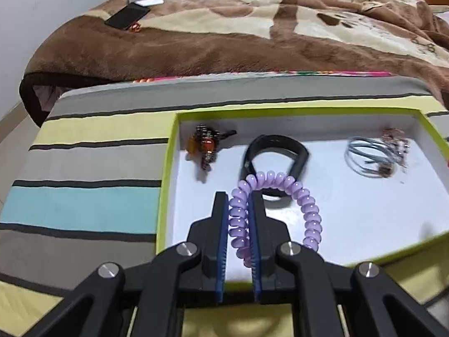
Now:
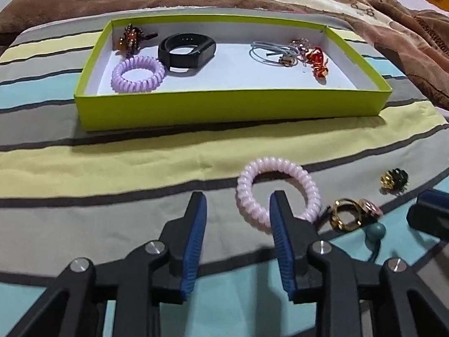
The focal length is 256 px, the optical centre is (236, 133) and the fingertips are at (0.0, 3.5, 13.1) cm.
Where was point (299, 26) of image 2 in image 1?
[392, 113]
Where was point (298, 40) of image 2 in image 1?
[390, 130]
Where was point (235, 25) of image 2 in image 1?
[324, 118]
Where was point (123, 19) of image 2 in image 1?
[192, 110]
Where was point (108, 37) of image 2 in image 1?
[176, 136]
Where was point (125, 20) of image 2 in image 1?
[195, 113]
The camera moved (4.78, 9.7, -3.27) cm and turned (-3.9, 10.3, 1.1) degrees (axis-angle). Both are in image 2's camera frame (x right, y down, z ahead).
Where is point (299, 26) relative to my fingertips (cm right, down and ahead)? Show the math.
Same point in image 1: (392, 113)
Lens distortion: too large to triangulate
Depth ≈ 31.0 cm
Right of the camera ≈ 8.3 cm
Down from the camera ≈ -14.0 cm
From the fingertips = (right, down, depth) - fingertips = (8.3, -14.0, 31.0) - (0.0, 3.5, 13.1) = (8.3, -17.5, 17.9) cm
Would the fingertips close on that exact spot? no
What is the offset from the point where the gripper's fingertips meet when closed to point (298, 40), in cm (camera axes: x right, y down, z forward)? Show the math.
Same point in image 1: (390, 130)
Lens distortion: too large to triangulate
Depth ≈ 31.7 cm
Right of the camera ≈ 8.1 cm
Down from the camera ≈ -12.3 cm
From the fingertips = (right, down, depth) - fingertips = (8.1, -12.3, 31.7) - (0.0, 3.5, 13.1) = (8.1, -15.8, 18.6) cm
Would the fingertips close on that exact spot? no
